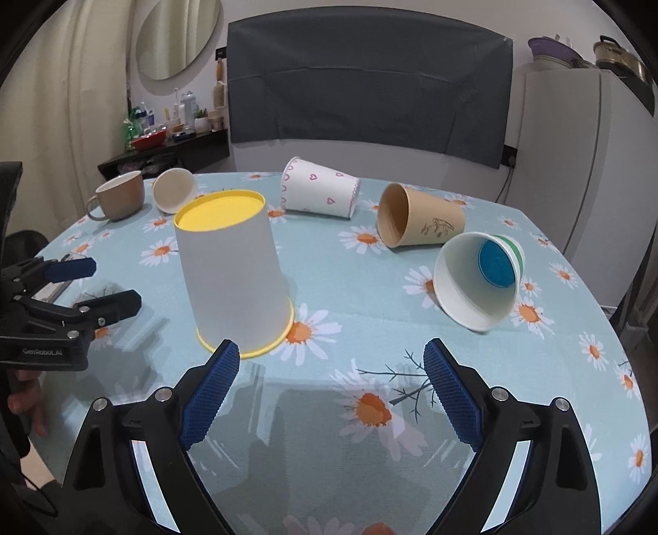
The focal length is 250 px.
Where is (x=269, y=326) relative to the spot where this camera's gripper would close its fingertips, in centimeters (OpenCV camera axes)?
(-3.9, -0.3, 2.7)

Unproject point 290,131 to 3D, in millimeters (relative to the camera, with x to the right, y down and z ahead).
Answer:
(-153, -572, 896)

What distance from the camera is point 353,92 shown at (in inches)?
29.77

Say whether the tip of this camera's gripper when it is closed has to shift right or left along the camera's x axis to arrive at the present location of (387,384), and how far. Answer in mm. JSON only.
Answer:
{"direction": "right", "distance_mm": 35}

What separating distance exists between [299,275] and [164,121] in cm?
126.1

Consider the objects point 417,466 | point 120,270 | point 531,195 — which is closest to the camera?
point 417,466

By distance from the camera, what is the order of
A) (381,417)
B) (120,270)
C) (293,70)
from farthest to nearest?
(293,70) > (120,270) > (381,417)

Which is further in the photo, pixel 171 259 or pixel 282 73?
pixel 282 73

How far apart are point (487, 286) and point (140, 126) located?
149.4 cm

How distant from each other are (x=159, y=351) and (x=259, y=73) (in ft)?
3.510

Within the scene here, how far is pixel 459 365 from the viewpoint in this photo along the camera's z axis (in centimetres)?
8.4

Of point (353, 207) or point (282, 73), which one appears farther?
point (282, 73)

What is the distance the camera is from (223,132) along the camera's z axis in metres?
0.917

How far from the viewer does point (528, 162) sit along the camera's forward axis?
65.4 cm

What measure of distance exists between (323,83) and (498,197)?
2.750 ft

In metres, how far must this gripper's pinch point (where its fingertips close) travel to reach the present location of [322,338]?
0.043

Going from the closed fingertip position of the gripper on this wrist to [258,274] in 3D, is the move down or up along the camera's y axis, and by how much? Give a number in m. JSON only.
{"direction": "up", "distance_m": 0.036}

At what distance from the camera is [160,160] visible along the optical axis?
2.683 feet

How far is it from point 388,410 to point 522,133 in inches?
43.49

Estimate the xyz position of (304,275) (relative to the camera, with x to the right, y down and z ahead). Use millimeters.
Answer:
(-21, 2, 226)

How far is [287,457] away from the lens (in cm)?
10.5

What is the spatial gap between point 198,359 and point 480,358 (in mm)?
201

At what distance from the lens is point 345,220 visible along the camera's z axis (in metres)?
0.317

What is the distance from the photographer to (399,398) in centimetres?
13.4

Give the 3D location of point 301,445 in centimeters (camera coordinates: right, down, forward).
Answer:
(-1.4, 9.0, 11.1)

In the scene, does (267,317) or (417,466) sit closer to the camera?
(417,466)

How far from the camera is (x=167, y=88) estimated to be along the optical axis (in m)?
0.793
